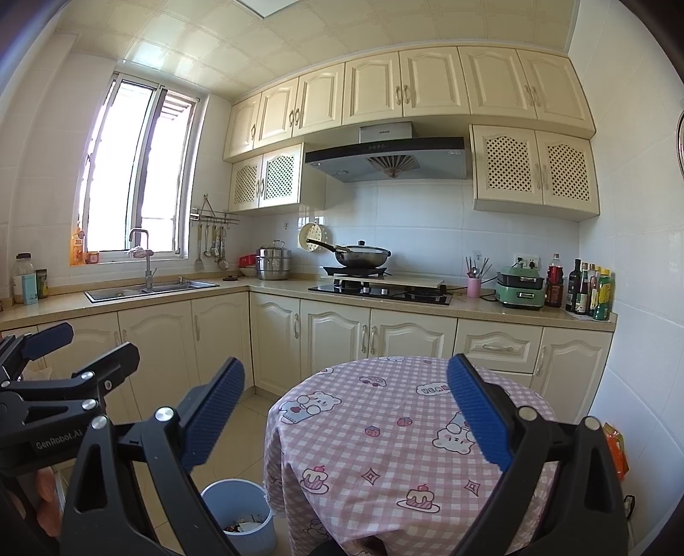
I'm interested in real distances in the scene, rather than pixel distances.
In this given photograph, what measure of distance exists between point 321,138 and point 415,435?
1.702 metres

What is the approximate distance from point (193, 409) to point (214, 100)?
2459mm

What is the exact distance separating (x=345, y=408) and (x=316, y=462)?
16.4cm

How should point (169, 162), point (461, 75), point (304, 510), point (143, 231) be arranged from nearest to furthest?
point (304, 510) < point (461, 75) < point (143, 231) < point (169, 162)

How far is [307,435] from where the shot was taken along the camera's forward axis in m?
0.385

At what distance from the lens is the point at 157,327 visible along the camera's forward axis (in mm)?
1022

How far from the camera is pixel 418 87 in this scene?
3.691 feet

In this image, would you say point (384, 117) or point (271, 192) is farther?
point (271, 192)

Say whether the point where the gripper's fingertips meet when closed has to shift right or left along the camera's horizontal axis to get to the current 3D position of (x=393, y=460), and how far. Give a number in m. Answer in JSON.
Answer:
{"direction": "right", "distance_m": 0.071}

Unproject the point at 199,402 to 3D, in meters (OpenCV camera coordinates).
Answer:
(-0.054, 0.043, 0.080)

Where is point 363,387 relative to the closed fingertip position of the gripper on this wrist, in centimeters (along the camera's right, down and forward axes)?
(4.1, 19.2, 43.5)

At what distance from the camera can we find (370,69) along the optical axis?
4.022 feet

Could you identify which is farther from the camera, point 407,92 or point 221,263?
point 221,263

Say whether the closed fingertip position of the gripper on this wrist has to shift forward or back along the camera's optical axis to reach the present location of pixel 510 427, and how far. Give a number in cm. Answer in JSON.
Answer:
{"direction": "back", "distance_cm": 6.3}

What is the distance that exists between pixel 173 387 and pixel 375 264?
1334 millimetres

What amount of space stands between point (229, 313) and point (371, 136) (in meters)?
1.327

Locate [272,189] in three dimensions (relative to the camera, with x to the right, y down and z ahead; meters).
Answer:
(-0.524, -0.700, 1.776)

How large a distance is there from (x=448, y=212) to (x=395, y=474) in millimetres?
1572

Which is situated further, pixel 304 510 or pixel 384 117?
pixel 384 117

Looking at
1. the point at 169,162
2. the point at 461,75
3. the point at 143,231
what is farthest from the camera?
the point at 169,162

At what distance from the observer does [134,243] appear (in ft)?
4.394

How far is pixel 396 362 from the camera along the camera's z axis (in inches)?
27.61

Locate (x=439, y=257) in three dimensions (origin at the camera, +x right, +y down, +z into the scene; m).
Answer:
(0.605, -0.182, 1.602)

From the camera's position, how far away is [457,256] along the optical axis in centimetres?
154.9

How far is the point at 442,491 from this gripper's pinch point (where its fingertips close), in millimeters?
289

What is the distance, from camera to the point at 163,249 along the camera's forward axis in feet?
5.456

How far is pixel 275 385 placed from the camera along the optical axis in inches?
62.46
